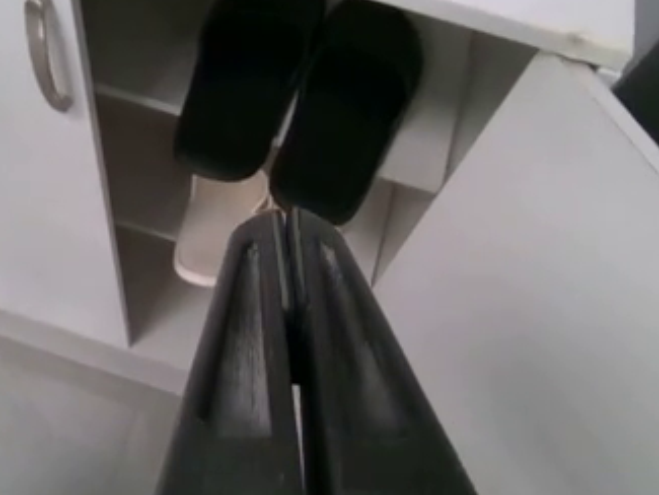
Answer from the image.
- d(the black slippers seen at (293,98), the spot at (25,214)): 31 cm
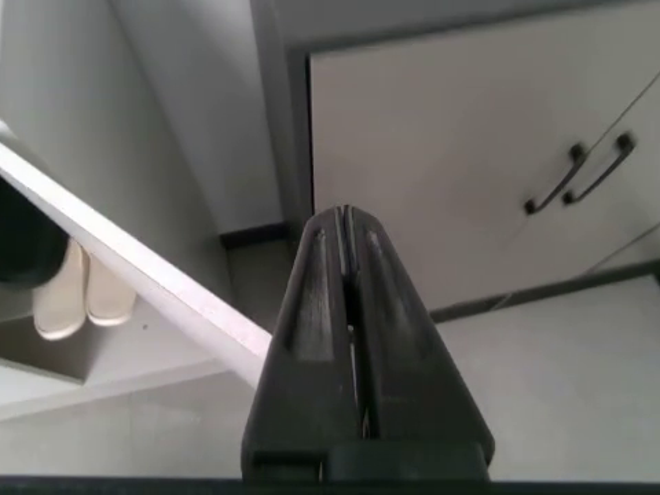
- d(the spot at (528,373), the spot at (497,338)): 10 cm
